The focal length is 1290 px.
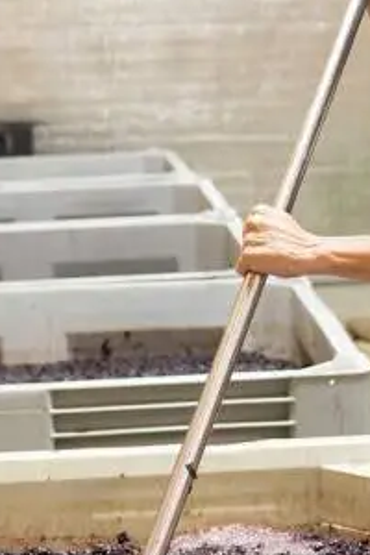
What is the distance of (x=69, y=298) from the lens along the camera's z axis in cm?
274

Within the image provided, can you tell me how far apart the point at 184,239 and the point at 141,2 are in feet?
6.95

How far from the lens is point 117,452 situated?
1.71 m

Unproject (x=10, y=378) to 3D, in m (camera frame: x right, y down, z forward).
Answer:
(-0.37, 0.21, 2.71)

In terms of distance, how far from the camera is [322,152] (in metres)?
5.28

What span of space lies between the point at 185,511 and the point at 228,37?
363 cm

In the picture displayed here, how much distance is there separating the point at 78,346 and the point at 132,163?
62.7 inches

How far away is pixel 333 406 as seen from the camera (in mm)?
1985

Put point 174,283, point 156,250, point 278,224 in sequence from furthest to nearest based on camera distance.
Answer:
1. point 156,250
2. point 174,283
3. point 278,224

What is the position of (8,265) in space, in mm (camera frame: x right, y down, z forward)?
(-440, -30, 3225)

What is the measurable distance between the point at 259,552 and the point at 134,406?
0.39 meters

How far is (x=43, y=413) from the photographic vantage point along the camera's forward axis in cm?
199

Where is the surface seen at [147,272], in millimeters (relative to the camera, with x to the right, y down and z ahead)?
(-96, -12, 3270)

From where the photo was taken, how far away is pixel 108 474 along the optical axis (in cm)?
170

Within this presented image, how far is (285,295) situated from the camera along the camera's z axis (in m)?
2.70

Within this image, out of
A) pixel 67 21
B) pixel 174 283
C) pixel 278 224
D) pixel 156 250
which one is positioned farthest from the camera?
pixel 67 21

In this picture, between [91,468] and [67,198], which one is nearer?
[91,468]

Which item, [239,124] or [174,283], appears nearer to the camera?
[174,283]

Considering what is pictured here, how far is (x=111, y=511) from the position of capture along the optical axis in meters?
1.72

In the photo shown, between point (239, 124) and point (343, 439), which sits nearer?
point (343, 439)

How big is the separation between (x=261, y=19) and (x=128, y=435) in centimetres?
339

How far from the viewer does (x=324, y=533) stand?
1.74m

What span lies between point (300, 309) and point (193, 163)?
8.69 feet
